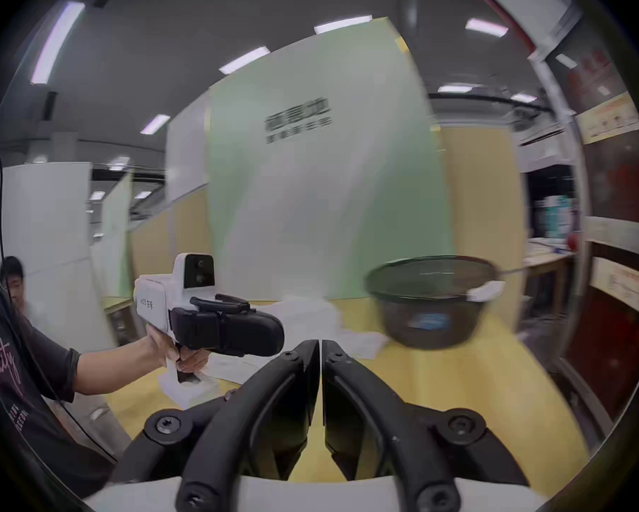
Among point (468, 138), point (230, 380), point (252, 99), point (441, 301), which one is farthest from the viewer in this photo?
point (252, 99)

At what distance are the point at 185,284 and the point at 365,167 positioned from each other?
73.1cm

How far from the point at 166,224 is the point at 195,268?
137.1 cm

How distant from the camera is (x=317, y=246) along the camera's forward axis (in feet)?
2.727

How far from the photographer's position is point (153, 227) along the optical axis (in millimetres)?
1227

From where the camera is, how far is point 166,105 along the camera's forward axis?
11.206ft

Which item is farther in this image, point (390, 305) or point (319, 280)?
point (319, 280)

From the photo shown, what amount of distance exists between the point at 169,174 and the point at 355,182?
1.299m

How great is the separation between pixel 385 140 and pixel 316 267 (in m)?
0.584

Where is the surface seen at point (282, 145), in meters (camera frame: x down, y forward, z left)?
(-0.494, 0.812, 0.164)

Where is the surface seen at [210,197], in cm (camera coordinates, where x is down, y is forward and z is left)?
(-32.0, 97.8, 59.5)

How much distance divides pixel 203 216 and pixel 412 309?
111.2 cm

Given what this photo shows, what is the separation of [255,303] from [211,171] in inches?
29.61

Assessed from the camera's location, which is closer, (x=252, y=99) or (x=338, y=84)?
(x=338, y=84)

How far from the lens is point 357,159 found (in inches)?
28.61

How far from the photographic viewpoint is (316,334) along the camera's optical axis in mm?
562

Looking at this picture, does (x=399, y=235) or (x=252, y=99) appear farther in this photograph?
(x=252, y=99)

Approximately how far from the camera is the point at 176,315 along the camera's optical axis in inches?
5.95

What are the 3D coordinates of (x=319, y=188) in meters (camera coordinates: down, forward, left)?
(-0.274, 0.793, 0.000)

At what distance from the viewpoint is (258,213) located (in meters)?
0.895

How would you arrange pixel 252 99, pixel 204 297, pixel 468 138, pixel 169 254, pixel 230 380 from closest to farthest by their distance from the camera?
pixel 204 297 → pixel 230 380 → pixel 468 138 → pixel 252 99 → pixel 169 254

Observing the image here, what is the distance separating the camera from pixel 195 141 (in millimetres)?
988

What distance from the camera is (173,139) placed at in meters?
1.074
